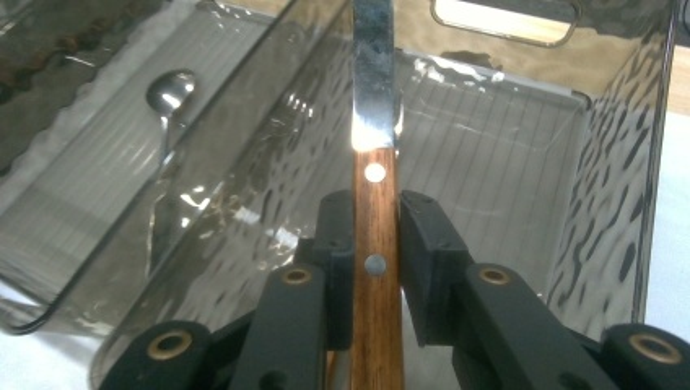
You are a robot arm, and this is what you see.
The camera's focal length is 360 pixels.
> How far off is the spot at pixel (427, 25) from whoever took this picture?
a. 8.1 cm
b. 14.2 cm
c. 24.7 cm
c.
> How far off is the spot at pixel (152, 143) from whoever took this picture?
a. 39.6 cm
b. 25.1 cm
b.
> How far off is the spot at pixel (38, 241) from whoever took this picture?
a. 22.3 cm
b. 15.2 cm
a.
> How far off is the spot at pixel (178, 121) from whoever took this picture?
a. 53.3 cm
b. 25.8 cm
b.
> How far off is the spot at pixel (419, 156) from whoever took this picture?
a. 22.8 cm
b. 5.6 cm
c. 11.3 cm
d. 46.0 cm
a.
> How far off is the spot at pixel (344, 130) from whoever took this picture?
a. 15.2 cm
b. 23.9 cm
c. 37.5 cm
b.
